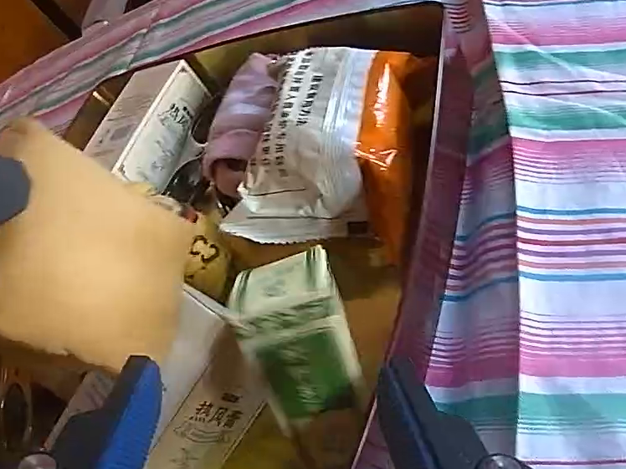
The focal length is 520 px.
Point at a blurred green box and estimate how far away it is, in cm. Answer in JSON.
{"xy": [304, 349], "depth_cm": 16.4}
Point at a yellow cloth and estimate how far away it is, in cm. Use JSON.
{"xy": [78, 273], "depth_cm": 14.7}
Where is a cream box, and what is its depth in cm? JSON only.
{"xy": [199, 440], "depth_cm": 19.1}
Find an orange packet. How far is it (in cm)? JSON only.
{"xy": [392, 156], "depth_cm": 19.5}
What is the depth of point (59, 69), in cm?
60.9
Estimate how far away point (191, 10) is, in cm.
47.9
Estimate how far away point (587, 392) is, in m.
0.153
